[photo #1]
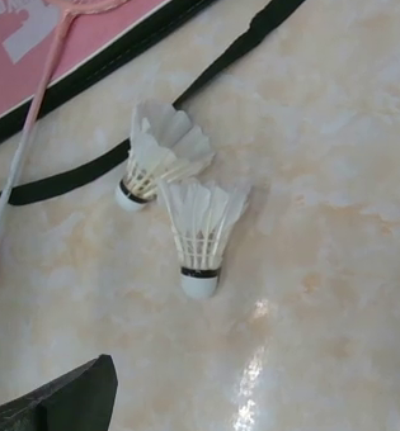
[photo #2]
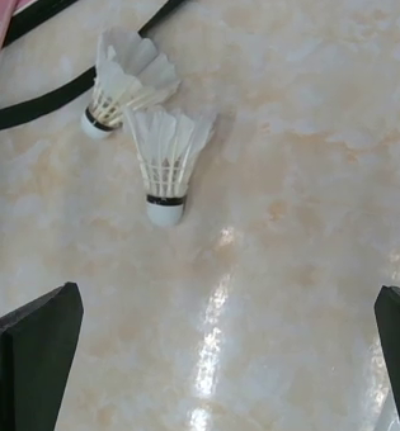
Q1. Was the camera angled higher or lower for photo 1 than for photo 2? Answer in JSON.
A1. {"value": "higher"}

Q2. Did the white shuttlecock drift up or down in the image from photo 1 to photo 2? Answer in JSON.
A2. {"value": "up"}

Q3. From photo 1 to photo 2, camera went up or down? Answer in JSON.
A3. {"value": "down"}

